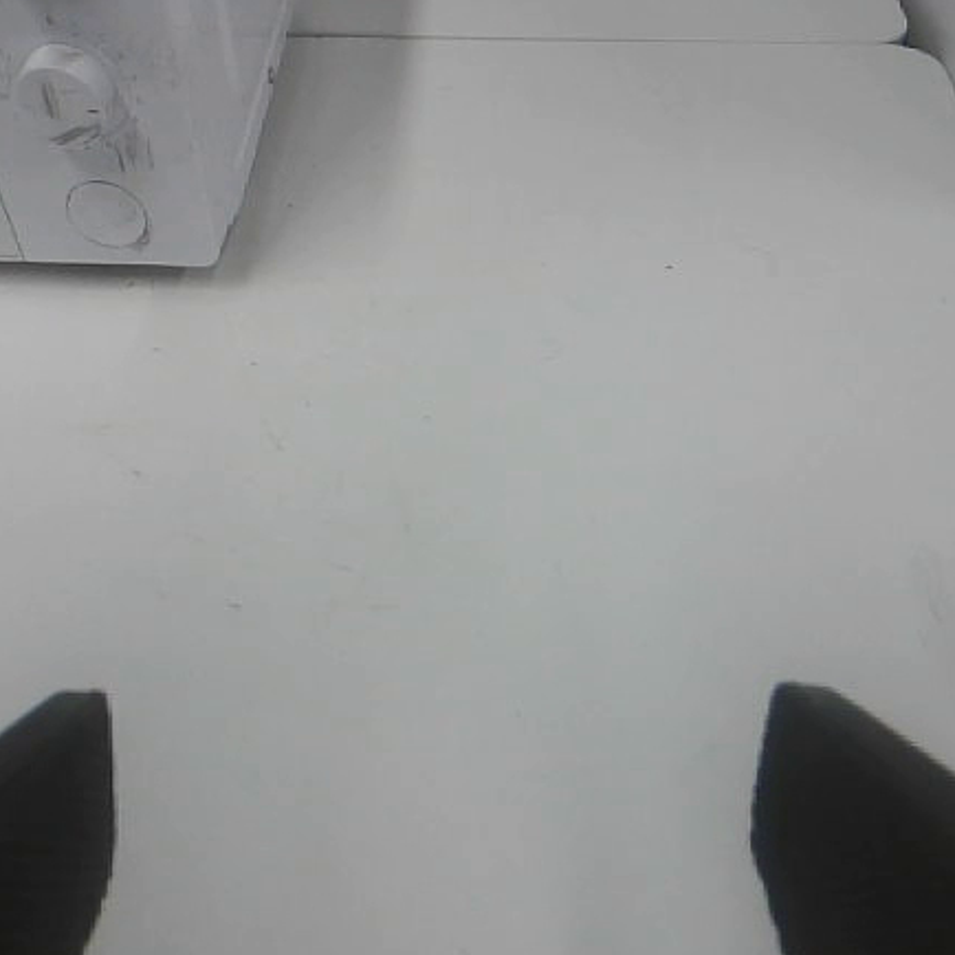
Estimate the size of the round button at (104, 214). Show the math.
True span ~ 3.6 cm
Endpoints: (67, 214), (146, 214)
Apparent span = 146 - 67 = 79 px
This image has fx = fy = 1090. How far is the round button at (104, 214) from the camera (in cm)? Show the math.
Distance = focal length * true span / apparent span = 1090 * 3.6 / 79 = 49.7 cm
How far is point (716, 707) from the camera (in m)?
0.39
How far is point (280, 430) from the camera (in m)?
0.48
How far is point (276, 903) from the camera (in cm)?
34.4
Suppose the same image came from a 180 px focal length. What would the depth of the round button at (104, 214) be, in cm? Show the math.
Distance = focal length * true span / apparent span = 180 * 3.6 / 79 = 8.2 cm
